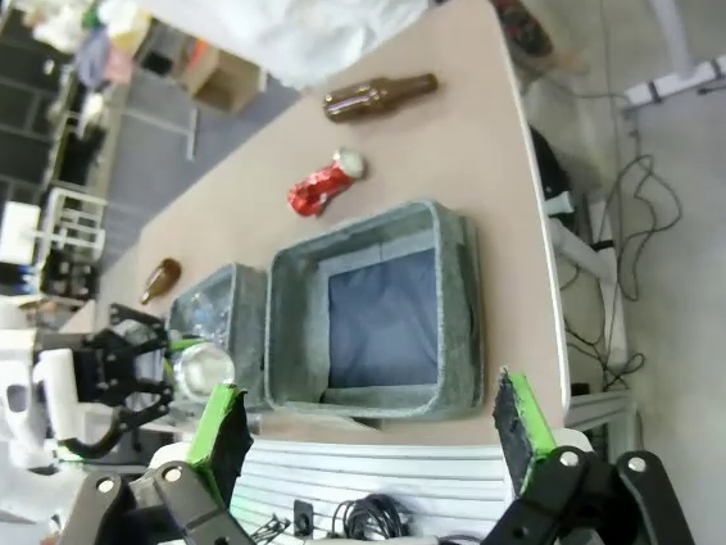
Operator: Depth estimate for the spot at pixel (231,300), please. Answer in m.
Robot: 0.676 meters.
Operator: From the camera's point of view, which is nearer: the spot at pixel (28,304) or the spot at pixel (602,45)?
Robot: The spot at pixel (602,45).
Operator: What's the range from the camera to the spot at pixel (416,40)? Answer in m.
Robot: 0.641 meters.
Operator: Which is nearer to us in this shot, the spot at pixel (336,400) or the spot at pixel (657,125)?
Robot: The spot at pixel (336,400).
Operator: Check: the spot at pixel (296,375) nearer than 0.3 meters to camera?
Robot: No.
Operator: The spot at pixel (296,375) to the spot at pixel (336,400), how far? Answer in m.
Robot: 0.072 meters.
